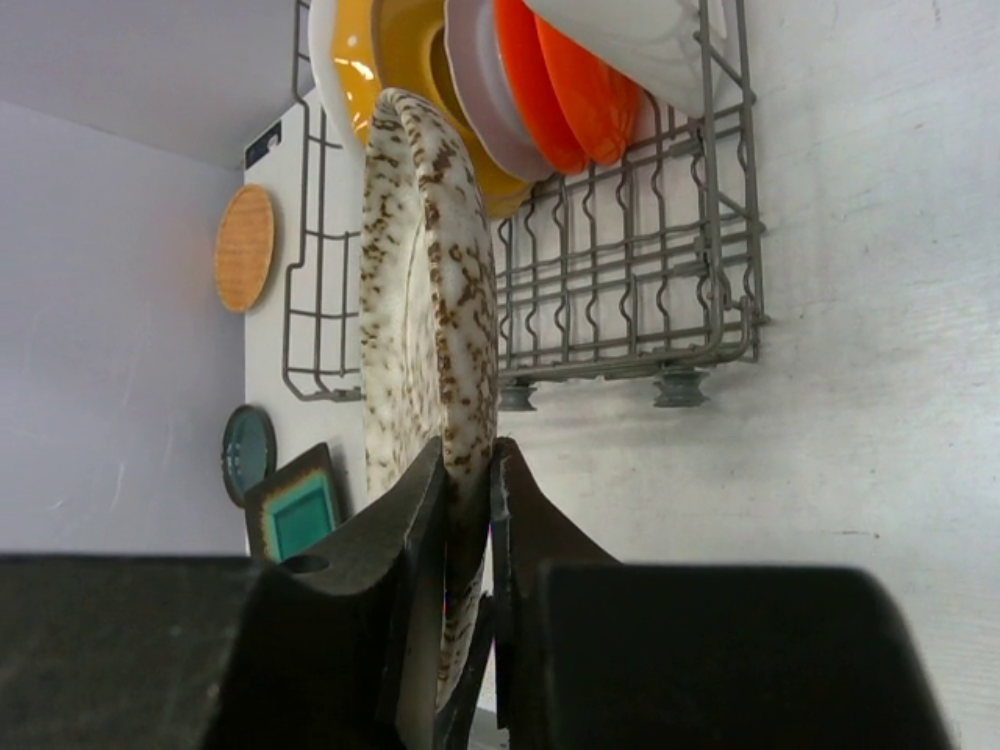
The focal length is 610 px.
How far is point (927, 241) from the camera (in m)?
0.322
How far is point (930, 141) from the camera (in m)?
0.324
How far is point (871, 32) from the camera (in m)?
0.346
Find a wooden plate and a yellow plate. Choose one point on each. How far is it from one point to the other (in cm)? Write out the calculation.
Wooden plate: at (244, 241), depth ≈ 86.7 cm
Yellow plate: at (386, 42), depth ≈ 37.6 cm
Offset across the image ≈ 29.4 cm
Depth offset = 86.7 - 37.6 = 49.1 cm
Distance = √(offset across the image² + depth offset²) = √(29.4² + 49.1²) = 57.2 cm
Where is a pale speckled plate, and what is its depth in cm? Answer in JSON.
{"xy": [432, 274], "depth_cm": 11.8}
